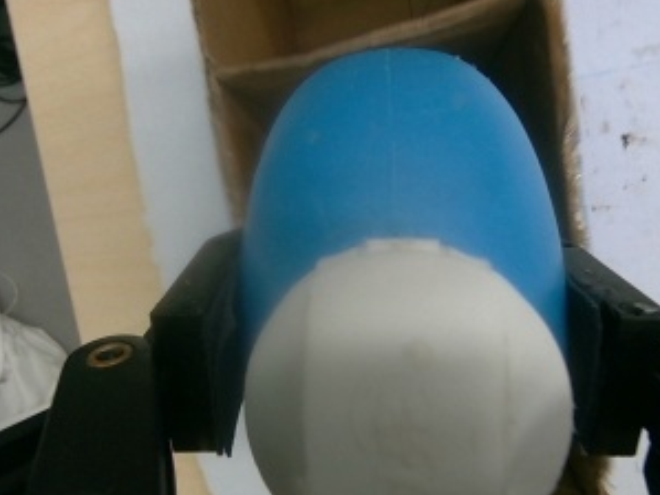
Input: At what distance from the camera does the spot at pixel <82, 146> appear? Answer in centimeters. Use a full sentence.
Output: The scene depth at the spot at pixel <82, 146> is 35.2 cm.
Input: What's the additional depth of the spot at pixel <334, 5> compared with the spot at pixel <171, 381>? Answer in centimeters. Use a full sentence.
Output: From the viewpoint, the spot at pixel <334, 5> is farther than the spot at pixel <171, 381> by approximately 21.7 cm.
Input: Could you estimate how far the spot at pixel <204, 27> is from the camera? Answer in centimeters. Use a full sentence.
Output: The z-distance from the camera to the spot at pixel <204, 27> is 14.1 cm.
